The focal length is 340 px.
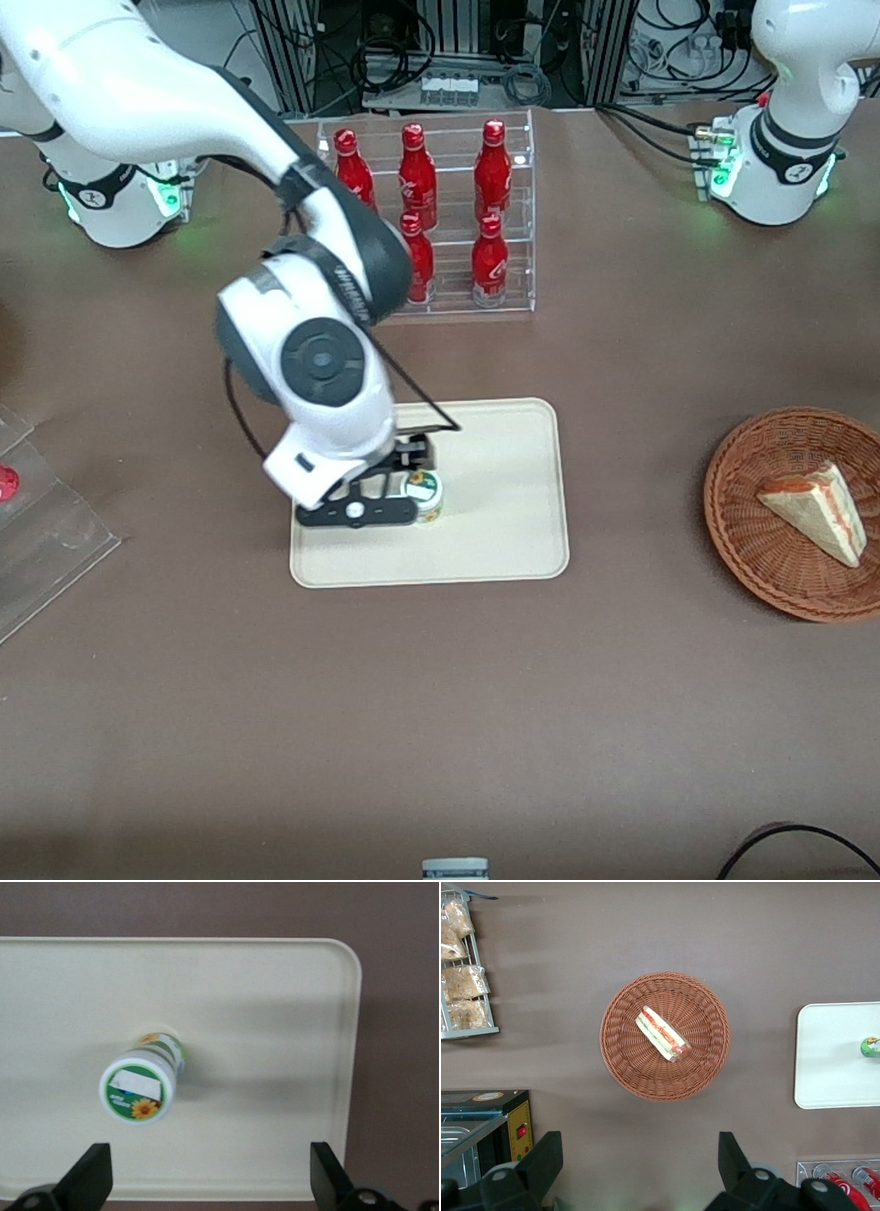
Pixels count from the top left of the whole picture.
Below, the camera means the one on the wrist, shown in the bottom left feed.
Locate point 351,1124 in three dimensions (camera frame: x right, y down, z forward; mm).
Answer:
(138, 81, 351)

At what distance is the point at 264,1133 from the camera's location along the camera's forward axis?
35.5 cm

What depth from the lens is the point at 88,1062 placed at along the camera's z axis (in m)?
0.338

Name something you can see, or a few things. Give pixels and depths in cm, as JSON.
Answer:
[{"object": "cream tray", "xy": [257, 985], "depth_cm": 31.1}, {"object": "green gum", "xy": [140, 1089], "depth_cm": 25.0}]

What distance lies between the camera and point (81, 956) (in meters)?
0.309

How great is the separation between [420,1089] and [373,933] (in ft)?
0.542

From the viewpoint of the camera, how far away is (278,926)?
0.976 ft

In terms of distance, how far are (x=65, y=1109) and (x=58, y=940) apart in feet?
0.547

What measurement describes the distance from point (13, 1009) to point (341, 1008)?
31.0cm

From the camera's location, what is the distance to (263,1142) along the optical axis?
1.173ft

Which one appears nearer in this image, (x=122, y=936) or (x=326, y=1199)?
(x=326, y=1199)

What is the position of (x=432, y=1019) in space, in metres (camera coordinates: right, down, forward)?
(0.206, -0.026, 0.317)

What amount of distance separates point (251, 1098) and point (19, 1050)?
231 mm

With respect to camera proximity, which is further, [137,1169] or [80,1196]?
[137,1169]

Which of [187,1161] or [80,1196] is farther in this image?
[187,1161]

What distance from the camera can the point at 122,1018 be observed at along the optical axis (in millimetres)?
324

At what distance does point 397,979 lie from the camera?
1.008 feet

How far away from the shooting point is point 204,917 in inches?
11.70
